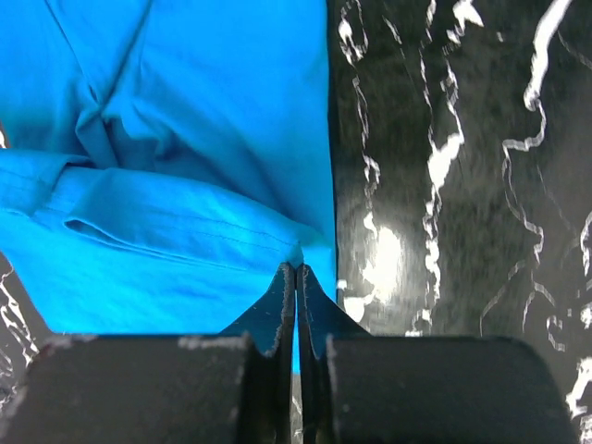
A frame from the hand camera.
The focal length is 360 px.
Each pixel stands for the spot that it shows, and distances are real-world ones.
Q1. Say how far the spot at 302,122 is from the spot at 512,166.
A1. 4.4 inches or so.

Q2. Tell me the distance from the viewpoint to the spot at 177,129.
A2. The camera is 8.4 inches from the spot at 177,129.

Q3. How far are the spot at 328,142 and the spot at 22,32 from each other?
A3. They're about 7.8 inches apart.

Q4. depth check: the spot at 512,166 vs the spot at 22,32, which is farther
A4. It's the spot at 22,32.

